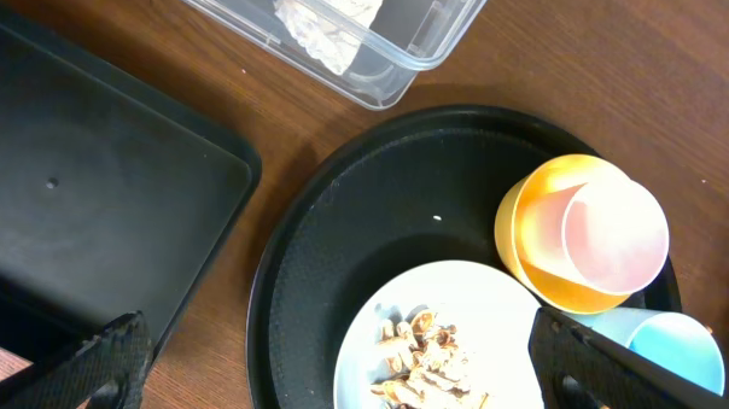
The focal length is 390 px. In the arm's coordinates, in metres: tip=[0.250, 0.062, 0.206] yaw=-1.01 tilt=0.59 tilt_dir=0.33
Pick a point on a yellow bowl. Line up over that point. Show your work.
Yellow bowl: at (569, 169)
Spot straight below the gripper: (300, 268)
Gap right in the image ≈ 0.199 m
Gap up in the image ≈ 0.078 m
Image right, in the arm's axes = (cos(yaw), sin(yaw)) = (cos(-1.01), sin(-1.01)) = (0.532, -0.847)
Image up, in the arm's axes = (-sin(yaw), cos(yaw)) = (0.847, 0.532)
Move = gap right × image right + gap up × image up = 0.199 × (0.532, -0.847) + 0.078 × (0.847, 0.532) = (0.172, -0.127) m
Goal = tip + move = (0.250, 0.062) + (0.172, -0.127) = (0.422, -0.065) m
Distance to move = √(0.172² + (-0.127)²) = 0.214 m
Lined up already (within 0.02 m)? 0.214 ≥ 0.02, so no
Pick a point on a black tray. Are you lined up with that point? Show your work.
Black tray: at (435, 165)
Spot straight below the gripper: (300, 268)
Gap right in the image ≈ 0.110 m
Gap up in the image ≈ 0.085 m
Image right, in the arm's axes = (cos(yaw), sin(yaw)) = (cos(-1.01), sin(-1.01)) = (0.532, -0.847)
Image up, in the arm's axes = (-sin(yaw), cos(yaw)) = (0.847, 0.532)
Move = gap right × image right + gap up × image up = 0.110 × (0.532, -0.847) + 0.085 × (0.847, 0.532) = (0.131, -0.048) m
Goal = tip + move = (0.250, 0.062) + (0.131, -0.048) = (0.381, 0.014) m
Distance to move = √(0.131² + (-0.048)²) = 0.140 m
Lined up (within 0.02 m)? 0.140 ≥ 0.02, so no
